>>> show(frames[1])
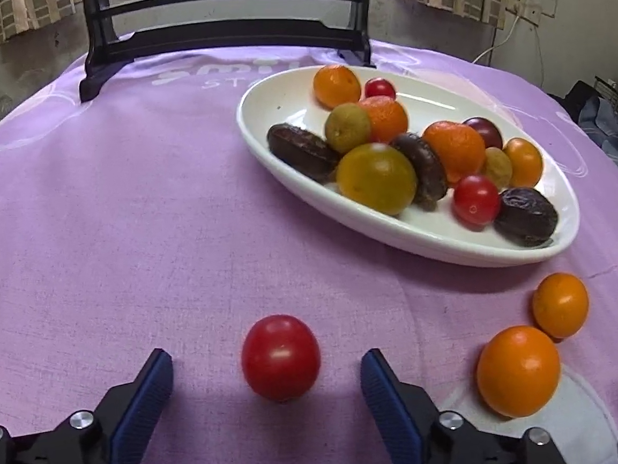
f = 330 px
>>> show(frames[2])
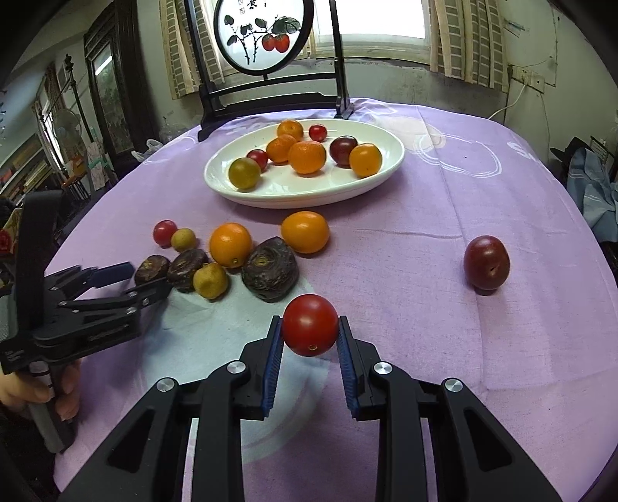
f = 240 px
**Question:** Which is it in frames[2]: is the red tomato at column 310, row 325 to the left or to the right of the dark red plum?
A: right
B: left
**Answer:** B: left

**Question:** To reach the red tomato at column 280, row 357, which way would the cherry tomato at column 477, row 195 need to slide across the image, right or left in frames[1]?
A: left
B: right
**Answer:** A: left

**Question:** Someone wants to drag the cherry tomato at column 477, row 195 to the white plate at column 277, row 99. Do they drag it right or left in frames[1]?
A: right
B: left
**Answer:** B: left

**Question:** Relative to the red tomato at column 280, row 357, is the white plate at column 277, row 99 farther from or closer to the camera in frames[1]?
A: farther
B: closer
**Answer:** A: farther

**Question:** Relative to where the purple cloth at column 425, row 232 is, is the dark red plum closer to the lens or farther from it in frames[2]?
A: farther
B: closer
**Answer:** B: closer

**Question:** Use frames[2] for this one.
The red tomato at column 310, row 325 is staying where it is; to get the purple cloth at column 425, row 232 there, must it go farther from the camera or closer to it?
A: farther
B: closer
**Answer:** B: closer

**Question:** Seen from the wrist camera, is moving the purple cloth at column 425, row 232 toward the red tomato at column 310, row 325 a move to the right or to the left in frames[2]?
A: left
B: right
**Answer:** A: left

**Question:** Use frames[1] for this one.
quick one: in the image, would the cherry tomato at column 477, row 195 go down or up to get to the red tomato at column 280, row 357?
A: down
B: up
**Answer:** A: down

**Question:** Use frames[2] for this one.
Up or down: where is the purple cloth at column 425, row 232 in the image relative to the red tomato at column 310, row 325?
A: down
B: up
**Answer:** B: up

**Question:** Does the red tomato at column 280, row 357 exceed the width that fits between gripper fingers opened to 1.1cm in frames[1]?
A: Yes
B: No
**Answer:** A: Yes

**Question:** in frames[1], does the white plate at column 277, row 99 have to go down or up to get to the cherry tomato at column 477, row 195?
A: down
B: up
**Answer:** A: down

